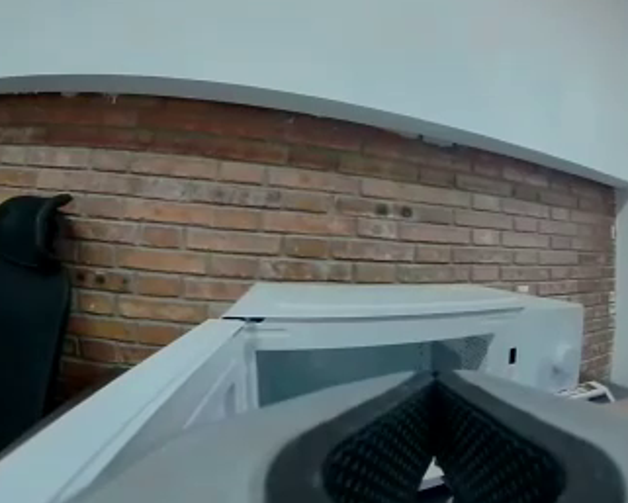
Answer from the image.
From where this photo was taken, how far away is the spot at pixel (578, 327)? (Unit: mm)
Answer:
291 mm
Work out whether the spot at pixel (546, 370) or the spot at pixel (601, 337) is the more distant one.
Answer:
the spot at pixel (601, 337)
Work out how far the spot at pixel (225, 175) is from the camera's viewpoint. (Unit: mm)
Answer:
796 mm
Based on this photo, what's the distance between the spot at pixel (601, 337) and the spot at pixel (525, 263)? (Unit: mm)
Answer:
605 mm
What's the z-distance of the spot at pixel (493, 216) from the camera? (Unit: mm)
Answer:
829 mm
